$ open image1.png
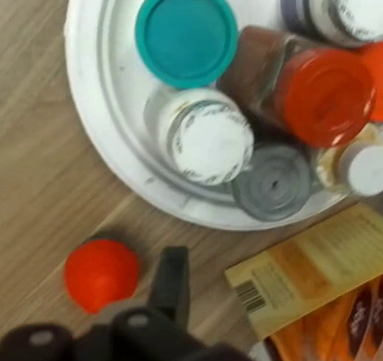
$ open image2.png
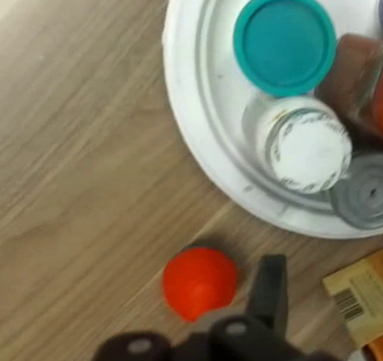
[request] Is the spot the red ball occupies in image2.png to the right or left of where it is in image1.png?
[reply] Right
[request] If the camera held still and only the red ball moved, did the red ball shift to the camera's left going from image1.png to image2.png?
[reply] No
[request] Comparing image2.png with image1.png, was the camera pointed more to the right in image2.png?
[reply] No
